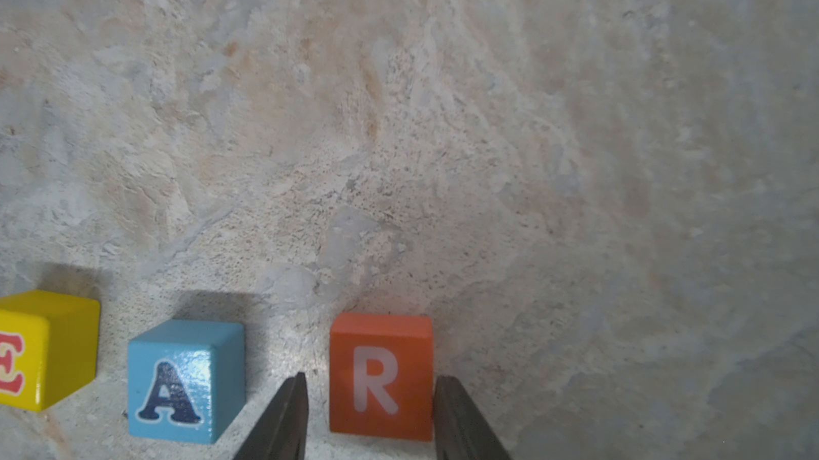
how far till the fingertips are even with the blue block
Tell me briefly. 0.8 centimeters forward.
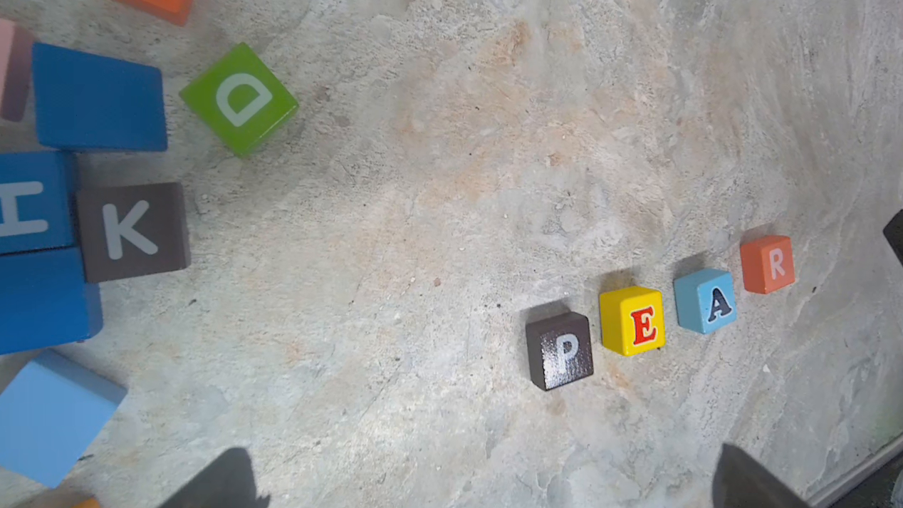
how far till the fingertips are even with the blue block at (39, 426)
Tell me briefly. 4.3 centimeters forward.
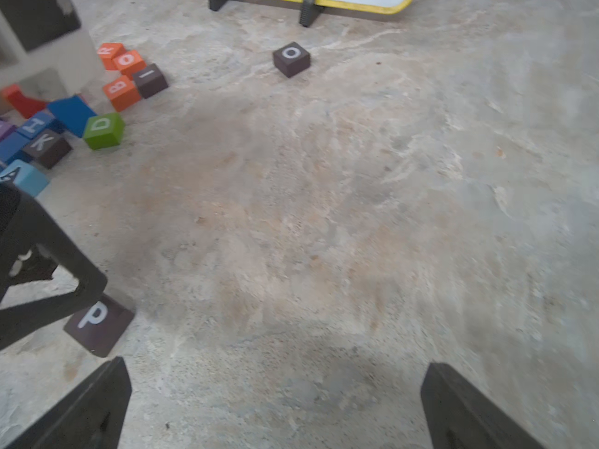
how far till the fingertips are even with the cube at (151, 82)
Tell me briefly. 29.7 centimeters forward.
